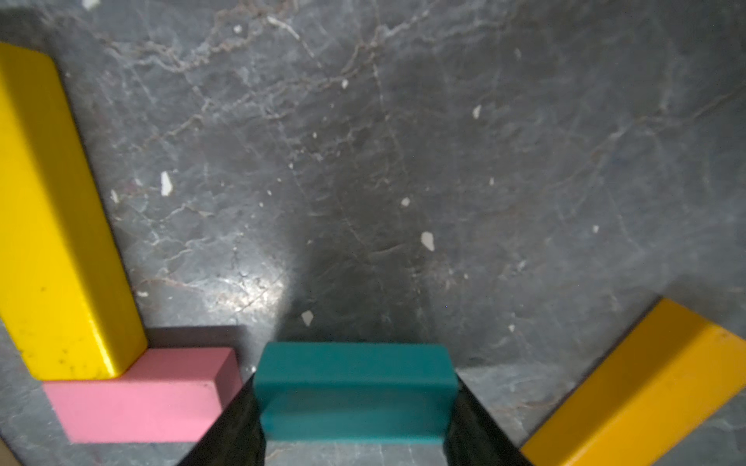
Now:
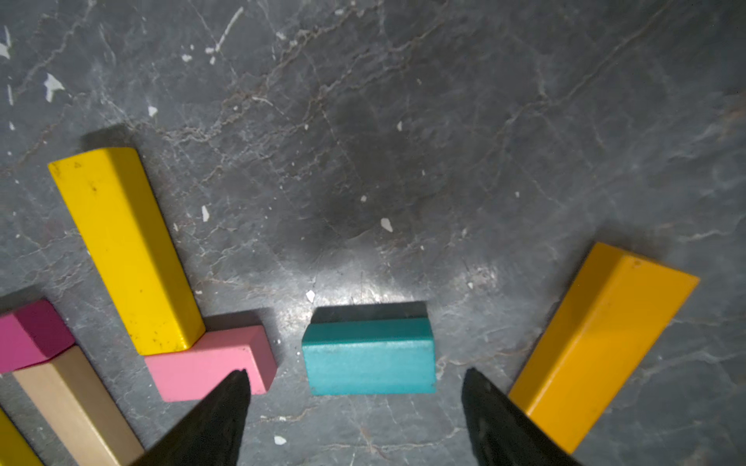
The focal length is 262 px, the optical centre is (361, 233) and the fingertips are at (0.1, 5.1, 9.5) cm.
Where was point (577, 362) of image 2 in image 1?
[620, 434]
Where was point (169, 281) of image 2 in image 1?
[95, 278]
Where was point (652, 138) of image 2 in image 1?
out of view
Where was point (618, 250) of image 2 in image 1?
[689, 312]
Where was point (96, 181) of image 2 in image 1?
out of view
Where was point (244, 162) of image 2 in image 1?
[239, 118]
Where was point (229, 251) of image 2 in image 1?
[197, 243]
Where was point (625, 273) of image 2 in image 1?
[707, 345]
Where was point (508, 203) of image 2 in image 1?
[582, 238]
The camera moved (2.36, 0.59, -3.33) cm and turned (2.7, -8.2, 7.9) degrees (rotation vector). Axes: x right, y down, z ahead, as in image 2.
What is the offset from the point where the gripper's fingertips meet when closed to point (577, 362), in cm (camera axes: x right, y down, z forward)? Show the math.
Same point in image 1: (620, 434)
Lens distortion: small
Corrected for the turn = (620, 434) rotated by (-2.7, 8.2, -7.9) degrees = (756, 446)
Parallax in x = 756 − 577 = 179 px
Pixels from centre = 756 − 361 = 395 px
Depth = (focal length × move right − pixels from centre × move ahead) / parallax = (262 × 2.36 − 395 × (-3.33)) / 179 = (618.32 − (-1315.35)) / 179 = 1933.67 / 179 = 10.8 cm
Right of the camera ≈ 8.9 cm
Down from the camera ≈ 5.0 cm
Offset = (right, down, depth) − fingertips = (8.9, 5.0, 10.8) − (0.1, 5.1, 9.5) = (8.8, -0.1, 1.3) cm
Between the fingers? no
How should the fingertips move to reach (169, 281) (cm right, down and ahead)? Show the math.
Same point in image 1: (95, 278)
Lens distortion: small
Corrected for the turn = (95, 278) rotated by (-2.7, 8.2, -7.9) degrees = (168, 315)
Parallax in y = 315 − 281 = 34 px
Pixels from centre = 315 − 233 = 82 px
Depth = (focal length × move down − pixels from centre × move ahead) / parallax = (262 × 0.59 − 82 × (-3.33)) / 34 = (154.58 − (-273.06)) / 34 = 427.64 / 34 = 12.6 cm
Right of the camera = (x − centre x) × depth / focal length = (169 − 361) × 12.6 / 262 = -9.2 cm
Down from the camera = (y − centre y) × depth / focal length = (281 − 233) × 12.6 / 262 = 2.3 cm
Offset = (right, down, depth) − fingertips = (-9.2, 2.3, 12.6) − (0.1, 5.1, 9.5) = (-9.3, -2.8, 3.1) cm
Between the fingers? no
